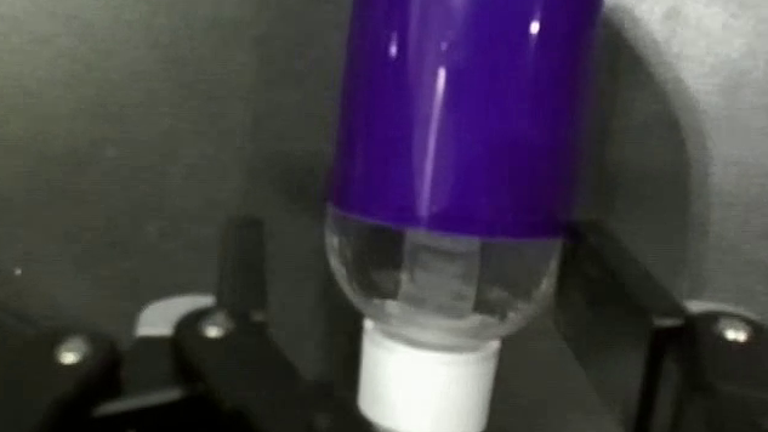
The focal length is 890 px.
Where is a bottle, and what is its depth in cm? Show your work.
Pixel: (481, 67)
Opposite edges: (344, 69), (583, 97)
Span in pixels = sqrt((583 - 344)^2 + (97 - 69)^2) = 241 px
True span ≈ 4.0 cm
Distance from the camera = focal length * true span / span in pixels = 890 * 4.0 / 241 = 14.8 cm
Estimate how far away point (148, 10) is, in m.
0.207
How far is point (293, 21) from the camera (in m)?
0.203
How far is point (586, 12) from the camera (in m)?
0.147
